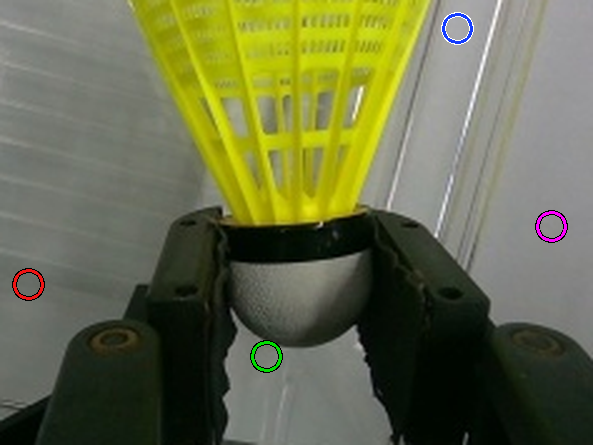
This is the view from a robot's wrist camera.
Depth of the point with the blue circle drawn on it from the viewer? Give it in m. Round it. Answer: About 0.17 m from the camera.
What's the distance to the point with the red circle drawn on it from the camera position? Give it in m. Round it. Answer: The depth is 0.15 m.
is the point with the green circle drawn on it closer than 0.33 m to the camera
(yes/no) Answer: Yes.
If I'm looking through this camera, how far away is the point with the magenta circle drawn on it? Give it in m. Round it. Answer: 0.19 m.
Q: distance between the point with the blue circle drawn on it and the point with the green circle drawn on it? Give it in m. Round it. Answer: 0.12 m or so.
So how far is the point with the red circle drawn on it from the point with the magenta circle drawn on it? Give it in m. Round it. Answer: I'd say 0.17 m.
